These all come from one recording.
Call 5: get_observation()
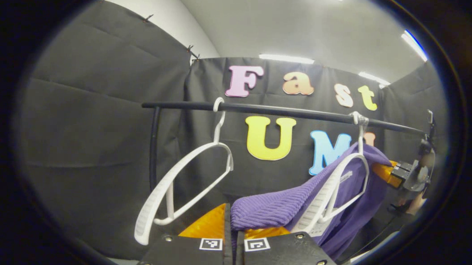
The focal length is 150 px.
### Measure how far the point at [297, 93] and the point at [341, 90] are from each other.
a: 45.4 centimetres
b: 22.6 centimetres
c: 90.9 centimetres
a

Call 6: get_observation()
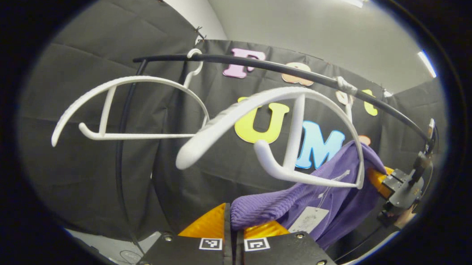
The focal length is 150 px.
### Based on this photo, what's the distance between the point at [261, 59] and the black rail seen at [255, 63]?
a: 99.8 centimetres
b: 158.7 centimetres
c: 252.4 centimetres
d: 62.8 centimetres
a

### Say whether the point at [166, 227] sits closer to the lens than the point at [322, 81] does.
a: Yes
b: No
b

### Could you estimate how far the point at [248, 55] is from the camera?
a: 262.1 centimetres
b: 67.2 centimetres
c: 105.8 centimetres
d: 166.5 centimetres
c

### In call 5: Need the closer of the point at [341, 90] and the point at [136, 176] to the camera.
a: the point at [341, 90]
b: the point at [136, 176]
b

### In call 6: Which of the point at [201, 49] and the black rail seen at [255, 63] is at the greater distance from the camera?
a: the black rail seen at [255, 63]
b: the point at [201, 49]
b

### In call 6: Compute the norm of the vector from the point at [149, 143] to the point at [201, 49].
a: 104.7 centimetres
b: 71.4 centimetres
a

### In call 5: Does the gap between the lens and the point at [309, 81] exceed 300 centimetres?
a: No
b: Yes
a

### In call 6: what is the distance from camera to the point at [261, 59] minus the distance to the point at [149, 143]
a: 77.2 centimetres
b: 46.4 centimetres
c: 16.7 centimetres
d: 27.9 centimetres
c

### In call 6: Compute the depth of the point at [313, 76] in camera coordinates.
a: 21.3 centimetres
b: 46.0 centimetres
a

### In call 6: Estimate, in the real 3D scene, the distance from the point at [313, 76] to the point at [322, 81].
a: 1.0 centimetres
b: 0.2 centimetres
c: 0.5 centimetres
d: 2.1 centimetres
d

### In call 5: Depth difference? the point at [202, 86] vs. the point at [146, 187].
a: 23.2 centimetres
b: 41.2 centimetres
b

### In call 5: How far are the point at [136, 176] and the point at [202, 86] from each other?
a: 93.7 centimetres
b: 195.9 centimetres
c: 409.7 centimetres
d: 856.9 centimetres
a

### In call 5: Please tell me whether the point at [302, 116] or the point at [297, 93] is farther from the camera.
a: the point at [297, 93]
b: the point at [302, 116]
a

